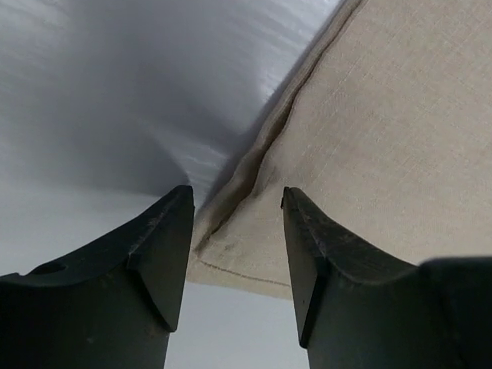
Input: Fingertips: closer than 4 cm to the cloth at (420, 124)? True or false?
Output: false
